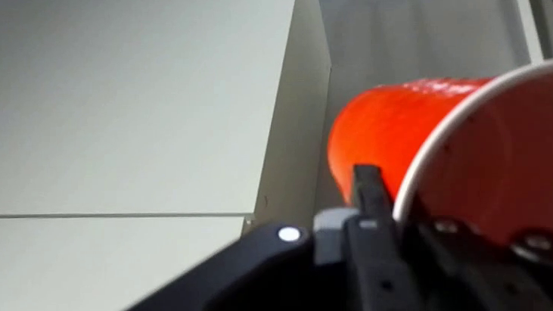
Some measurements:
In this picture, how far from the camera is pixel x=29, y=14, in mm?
1011 mm

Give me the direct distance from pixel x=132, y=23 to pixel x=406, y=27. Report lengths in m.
0.549 m

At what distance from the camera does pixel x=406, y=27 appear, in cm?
112.9 cm

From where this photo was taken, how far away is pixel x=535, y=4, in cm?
109.4 cm

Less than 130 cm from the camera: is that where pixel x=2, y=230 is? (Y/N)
Y

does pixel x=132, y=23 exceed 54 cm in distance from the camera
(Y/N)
Y

